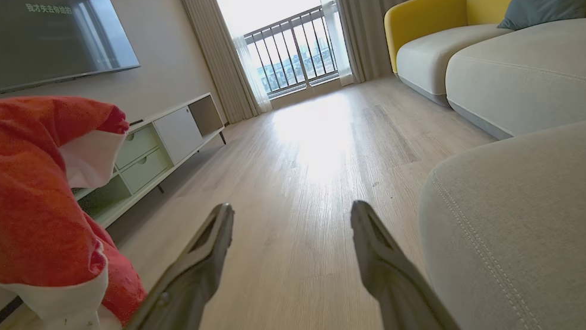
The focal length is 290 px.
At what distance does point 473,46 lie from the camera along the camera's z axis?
1304 millimetres

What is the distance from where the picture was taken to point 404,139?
4.913 feet

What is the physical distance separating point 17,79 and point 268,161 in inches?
53.83

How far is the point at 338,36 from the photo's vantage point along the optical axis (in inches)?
132.73

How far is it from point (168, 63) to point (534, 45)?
2.74m

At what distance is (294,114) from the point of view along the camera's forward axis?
2893 millimetres

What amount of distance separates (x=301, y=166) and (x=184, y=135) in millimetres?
937

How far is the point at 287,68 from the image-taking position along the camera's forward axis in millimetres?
3597

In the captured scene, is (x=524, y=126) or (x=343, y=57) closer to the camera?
(x=524, y=126)

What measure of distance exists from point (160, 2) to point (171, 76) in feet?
2.70

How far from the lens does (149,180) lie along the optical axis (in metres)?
1.67

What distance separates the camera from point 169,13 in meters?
3.00

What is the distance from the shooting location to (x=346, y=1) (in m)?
3.13

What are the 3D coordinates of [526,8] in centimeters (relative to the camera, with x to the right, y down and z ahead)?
(108.0, -72.4, 132.7)

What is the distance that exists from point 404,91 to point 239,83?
1940 millimetres

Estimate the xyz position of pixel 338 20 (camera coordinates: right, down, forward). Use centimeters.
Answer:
(51.0, -162.6, 328.6)

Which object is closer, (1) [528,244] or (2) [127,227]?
(1) [528,244]

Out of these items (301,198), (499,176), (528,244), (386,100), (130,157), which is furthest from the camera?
(386,100)

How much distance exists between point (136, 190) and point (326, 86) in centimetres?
254.1

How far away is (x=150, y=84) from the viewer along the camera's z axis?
243.8cm

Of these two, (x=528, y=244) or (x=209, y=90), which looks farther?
(x=209, y=90)

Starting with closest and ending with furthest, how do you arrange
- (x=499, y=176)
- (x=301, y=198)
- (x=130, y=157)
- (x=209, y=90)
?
(x=499, y=176) → (x=301, y=198) → (x=130, y=157) → (x=209, y=90)

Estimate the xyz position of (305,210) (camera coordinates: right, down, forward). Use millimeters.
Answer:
(48, 186, 1182)
